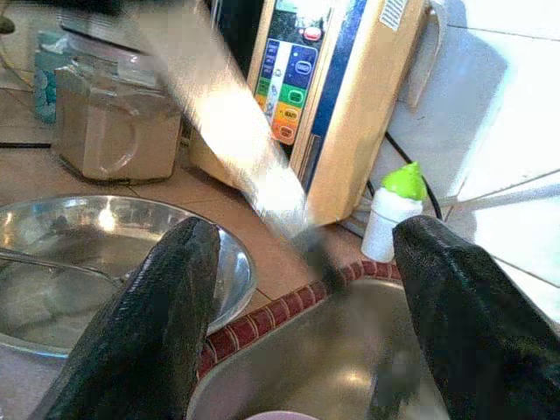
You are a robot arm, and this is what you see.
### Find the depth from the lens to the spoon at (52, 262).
It's roughly 0.227 metres from the lens.

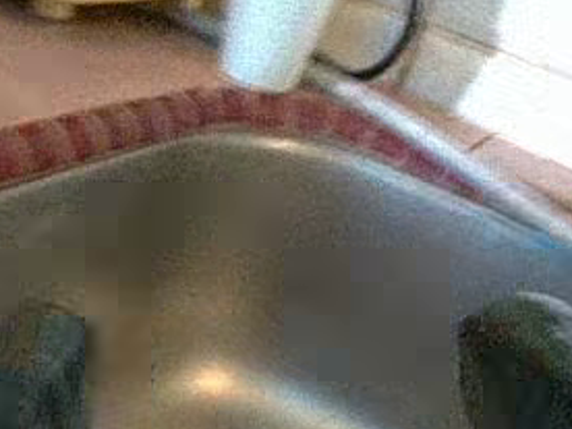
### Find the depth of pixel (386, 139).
It's roughly 0.379 metres from the lens.

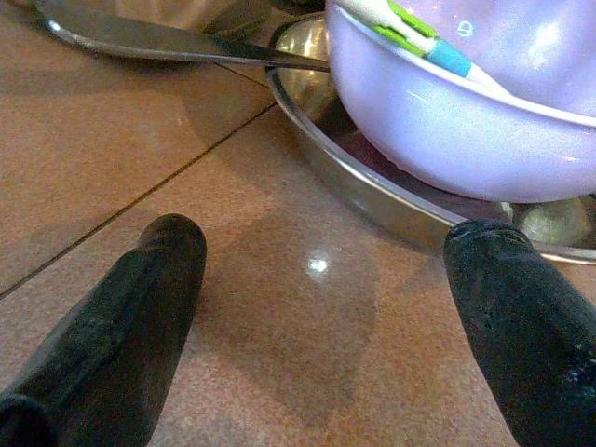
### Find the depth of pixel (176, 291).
It's roughly 0.079 metres from the lens.

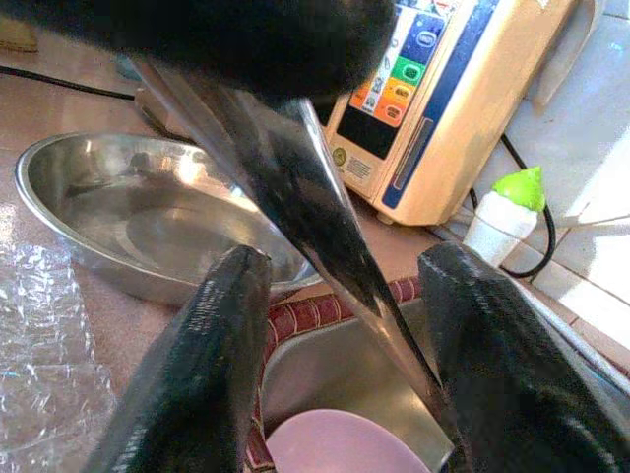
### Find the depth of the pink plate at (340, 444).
It's roughly 0.275 metres from the lens.

